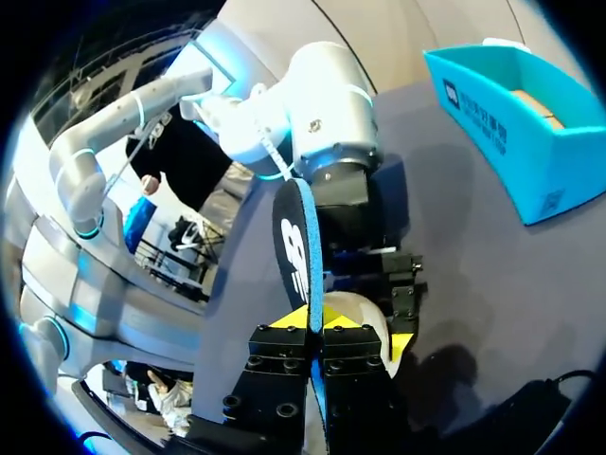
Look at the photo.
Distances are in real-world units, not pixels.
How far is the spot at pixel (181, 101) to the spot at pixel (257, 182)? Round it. roughly 0.37 m
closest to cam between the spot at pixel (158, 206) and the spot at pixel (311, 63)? the spot at pixel (311, 63)
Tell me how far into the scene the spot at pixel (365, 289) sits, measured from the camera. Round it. roughly 0.24 m
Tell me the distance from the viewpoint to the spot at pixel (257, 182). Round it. roughly 0.63 m
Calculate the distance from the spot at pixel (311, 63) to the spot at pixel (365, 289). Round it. roughly 0.29 m
